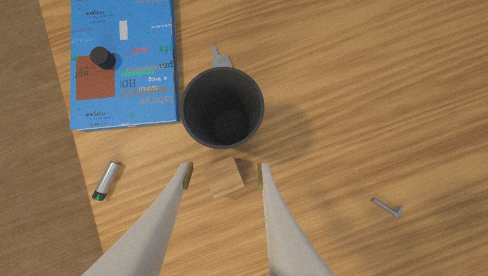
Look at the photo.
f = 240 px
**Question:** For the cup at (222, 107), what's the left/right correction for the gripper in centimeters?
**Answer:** 1.7 centimetres left.

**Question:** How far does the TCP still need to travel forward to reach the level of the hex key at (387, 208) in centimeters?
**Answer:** About 9.9 centimetres.

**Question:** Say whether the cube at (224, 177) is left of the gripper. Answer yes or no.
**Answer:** Yes.

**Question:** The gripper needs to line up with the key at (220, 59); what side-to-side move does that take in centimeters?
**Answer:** 2.2 centimetres left.

